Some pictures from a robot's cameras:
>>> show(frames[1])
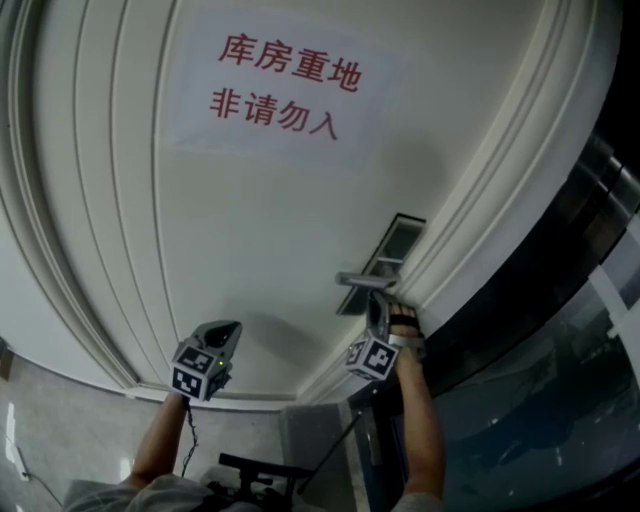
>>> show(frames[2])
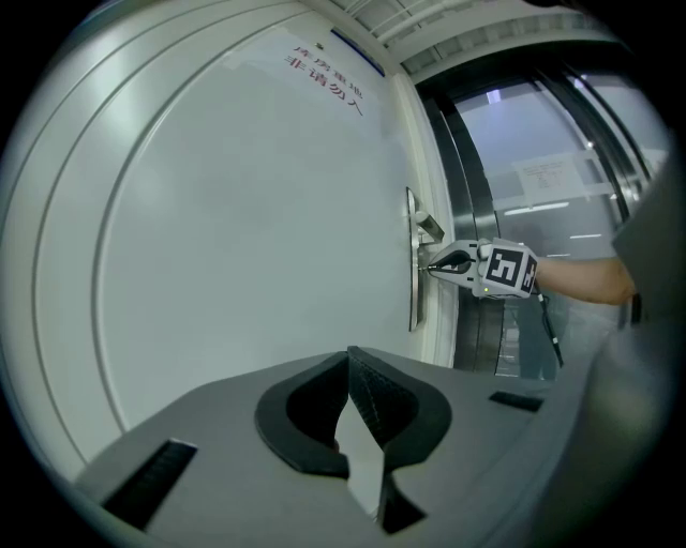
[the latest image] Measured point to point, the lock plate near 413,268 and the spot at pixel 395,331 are 13.9 cm apart.
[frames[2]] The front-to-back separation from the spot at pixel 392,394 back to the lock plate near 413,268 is 26.8 cm.
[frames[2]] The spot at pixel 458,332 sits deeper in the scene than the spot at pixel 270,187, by 41.3 cm.
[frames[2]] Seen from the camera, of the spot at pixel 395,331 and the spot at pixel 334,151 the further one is the spot at pixel 395,331.
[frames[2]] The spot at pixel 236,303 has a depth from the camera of 11.8 cm.
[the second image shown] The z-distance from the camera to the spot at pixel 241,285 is 12.3 cm.
